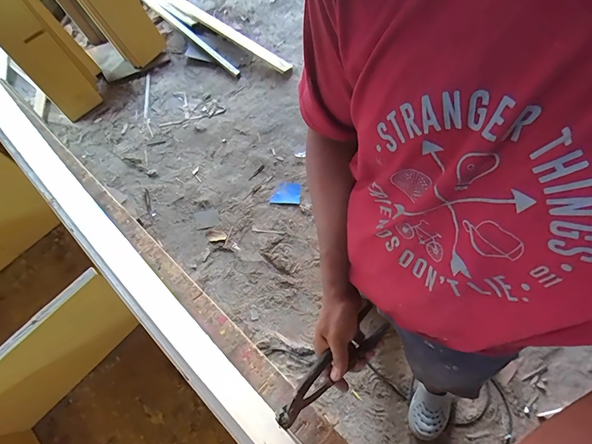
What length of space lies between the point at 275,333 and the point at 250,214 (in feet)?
1.88

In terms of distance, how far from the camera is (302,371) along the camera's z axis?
1.36m

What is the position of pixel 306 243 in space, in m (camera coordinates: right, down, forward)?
(0.049, 0.099, 1.608)

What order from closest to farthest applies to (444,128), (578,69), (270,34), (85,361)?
(578,69) < (444,128) < (85,361) < (270,34)

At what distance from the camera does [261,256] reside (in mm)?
1594

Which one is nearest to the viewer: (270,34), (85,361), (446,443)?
(85,361)

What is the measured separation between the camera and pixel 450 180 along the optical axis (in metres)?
0.28

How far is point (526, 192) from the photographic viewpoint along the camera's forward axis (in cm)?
22.8

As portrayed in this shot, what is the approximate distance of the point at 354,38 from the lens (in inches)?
11.02

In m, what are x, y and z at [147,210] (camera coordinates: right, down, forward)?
(-0.715, -0.056, 1.686)

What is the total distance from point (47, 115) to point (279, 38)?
1393 millimetres

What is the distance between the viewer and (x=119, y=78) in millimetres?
2060

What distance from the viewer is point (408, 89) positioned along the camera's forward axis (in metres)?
0.26

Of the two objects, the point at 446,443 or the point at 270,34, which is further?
the point at 270,34

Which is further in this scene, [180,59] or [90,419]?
[180,59]

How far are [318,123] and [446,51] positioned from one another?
0.829ft

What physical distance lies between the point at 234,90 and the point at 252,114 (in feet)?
0.72

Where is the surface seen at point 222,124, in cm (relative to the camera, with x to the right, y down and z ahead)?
(-39.8, -52.7, 188.9)

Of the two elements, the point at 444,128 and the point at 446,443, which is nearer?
the point at 444,128

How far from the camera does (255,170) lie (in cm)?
177.4

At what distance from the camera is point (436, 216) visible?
319mm

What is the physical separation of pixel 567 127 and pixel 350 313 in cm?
37.5

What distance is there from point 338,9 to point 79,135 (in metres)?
2.06
